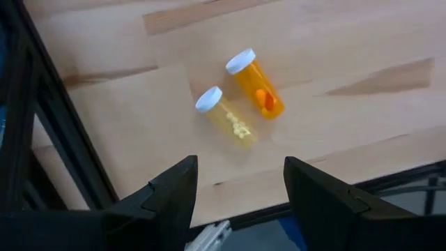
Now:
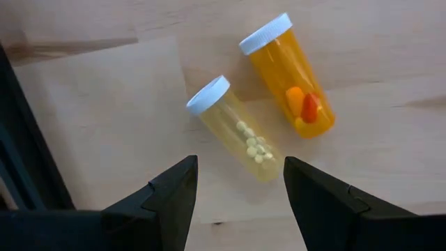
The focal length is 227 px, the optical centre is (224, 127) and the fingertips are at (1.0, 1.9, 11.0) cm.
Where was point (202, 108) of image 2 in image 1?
[207, 108]
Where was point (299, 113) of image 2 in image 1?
[263, 105]
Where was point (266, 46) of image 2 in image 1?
[242, 70]
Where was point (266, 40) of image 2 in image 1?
[242, 66]
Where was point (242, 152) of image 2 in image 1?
[230, 133]
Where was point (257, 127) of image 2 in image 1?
[239, 116]
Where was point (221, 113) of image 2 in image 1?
[217, 110]
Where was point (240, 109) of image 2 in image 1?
[227, 105]
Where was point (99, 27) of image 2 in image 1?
[131, 60]
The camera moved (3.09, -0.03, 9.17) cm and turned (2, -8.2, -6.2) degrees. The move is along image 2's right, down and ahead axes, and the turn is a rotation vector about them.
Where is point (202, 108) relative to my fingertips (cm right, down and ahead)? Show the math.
Same point in image 1: (207, 108)
Lens distortion: small
Without the rotation = (207, 108) rotated by (-2, 8.2, 6.2) degrees = (241, 116)
Parallax in x = 241 − 202 = 39 px
Pixels from centre = 241 − 224 = 17 px
Depth = (focal length × move right − pixels from centre × move ahead) / parallax = (227 × 3.09 − 17 × 9.17) / 39 = (701.43 − 155.89) / 39 = 545.54 / 39 = 14.0 cm
Right of the camera = (x − centre x) × depth / focal length = (202 − 224) × 14.0 / 227 = -1.4 cm
Down from the camera = (y − centre y) × depth / focal length = (108 − 127) × 14.0 / 227 = -1.2 cm
From the fingertips = (right, down, depth) − fingertips = (-1.4, -1.2, 14.0) − (1.0, 1.9, 11.0) = (-2.4, -3.1, 3.0) cm
Between the fingers? no
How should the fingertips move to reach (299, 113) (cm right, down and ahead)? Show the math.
Same point in image 1: (263, 105)
Lens distortion: small
Without the rotation = (263, 105) rotated by (-2, 8.2, 6.2) degrees = (299, 119)
Parallax in y = 119 − 113 = 6 px, too small to triangulate
Depth ≈ 13.1 cm
Right of the camera = (x − centre x) × depth / focal length = (299 − 224) × 13.1 / 227 = 4.3 cm
Down from the camera = (y − centre y) × depth / focal length = (113 − 127) × 13.1 / 227 = -0.8 cm
From the fingertips = (right, down, depth) − fingertips = (4.3, -0.8, 13.1) − (1.0, 1.9, 11.0) = (3.3, -2.7, 2.1) cm
Between the fingers? no
